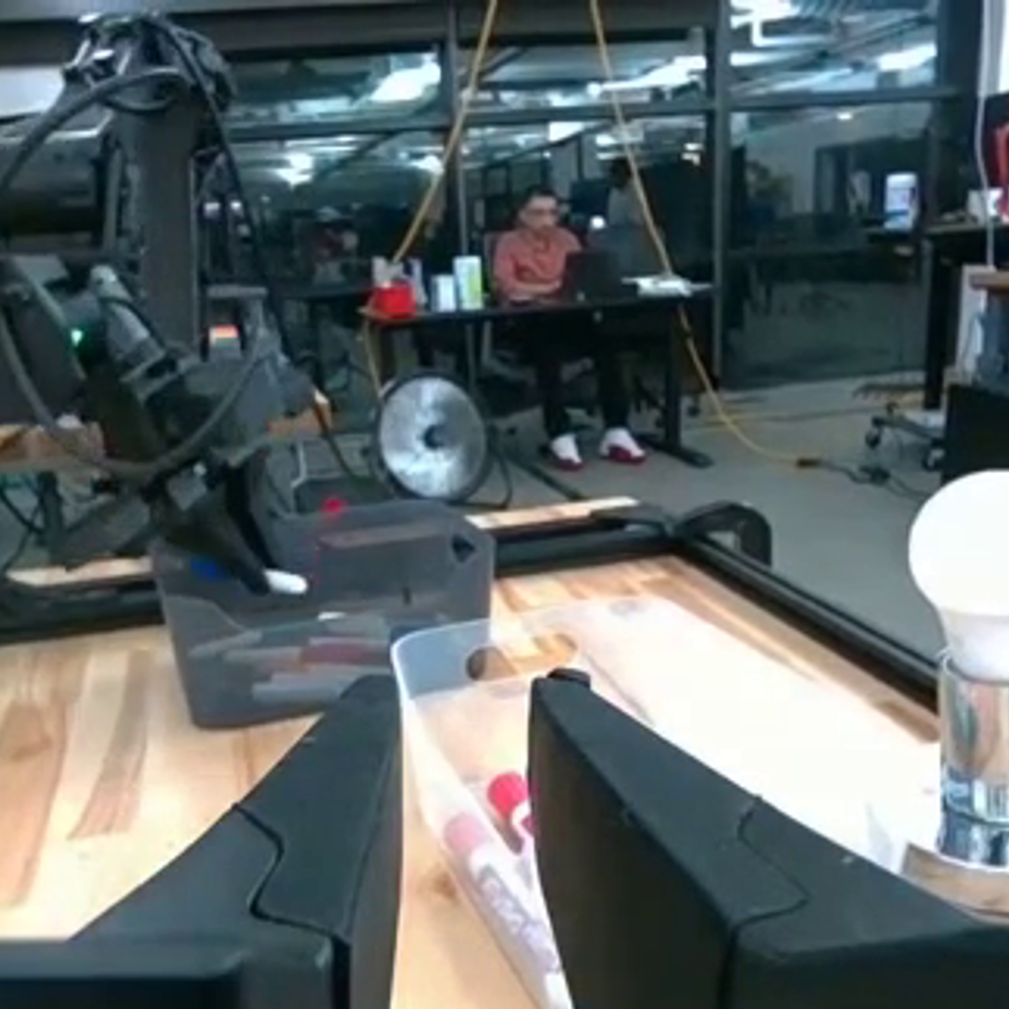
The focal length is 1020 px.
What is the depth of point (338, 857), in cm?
6.7
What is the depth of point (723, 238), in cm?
424.0
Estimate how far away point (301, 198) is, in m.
3.898
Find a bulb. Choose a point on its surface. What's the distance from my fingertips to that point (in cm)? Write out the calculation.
Where the fingertips would meet: pixel (485, 727), depth ≈ 10.9 cm
Bulb: pixel (998, 532), depth ≈ 35.8 cm
Ahead = object depth - fingertip depth = 35.8 - 10.9 = 24.9 cm
Right of the fingertips ≈ 20.6 cm
Down from the fingertips ≈ -2.6 cm
Distance = √(ahead² + right² + down²) = √(24.9² + 20.6² + (-2.6)²) = 32.4 cm
